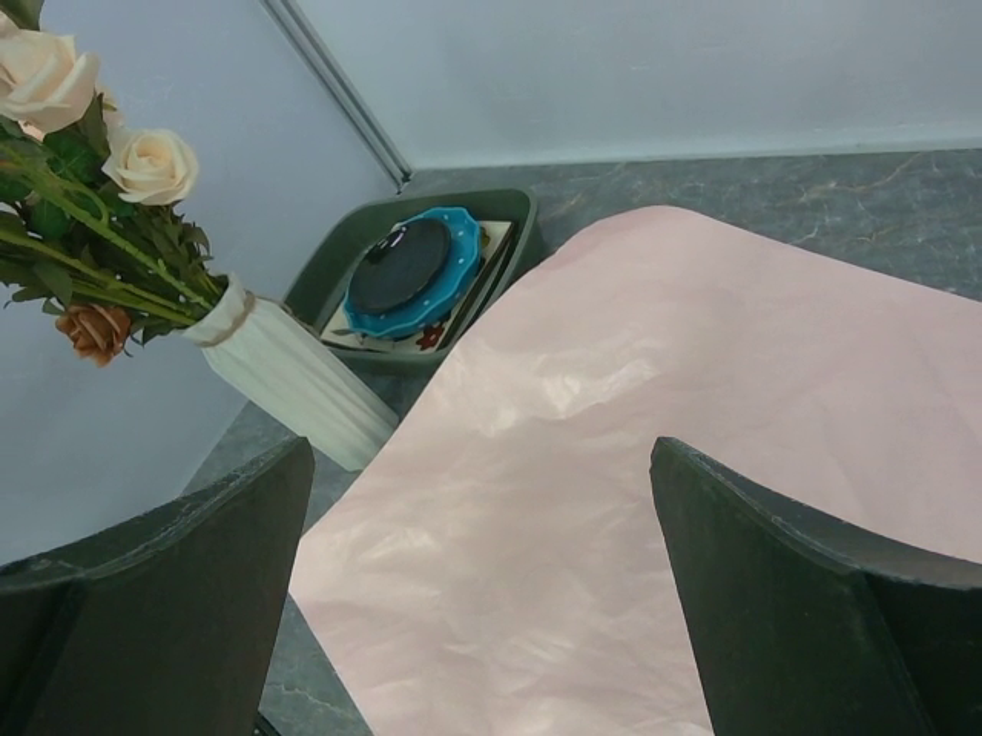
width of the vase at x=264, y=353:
78 mm
